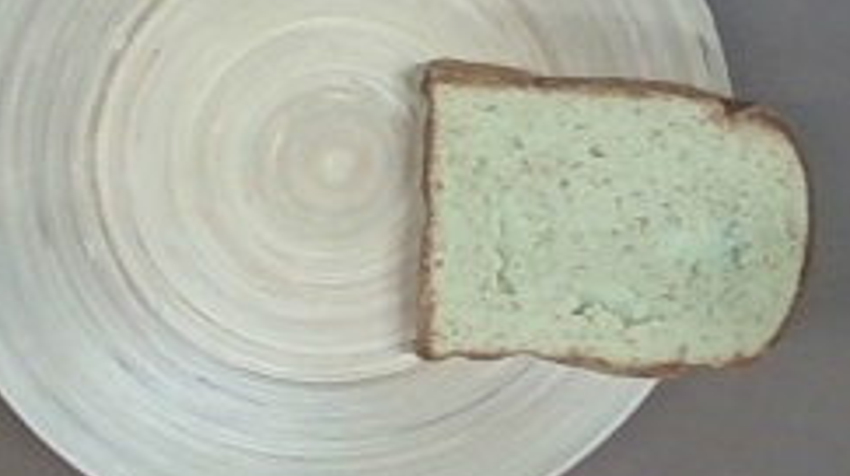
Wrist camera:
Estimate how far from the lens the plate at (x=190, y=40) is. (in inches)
20.0 inches

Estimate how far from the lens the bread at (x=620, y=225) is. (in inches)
19.6 inches

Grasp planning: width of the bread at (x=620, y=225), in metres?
0.138 metres

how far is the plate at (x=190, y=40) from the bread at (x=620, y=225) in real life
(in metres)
0.173 metres

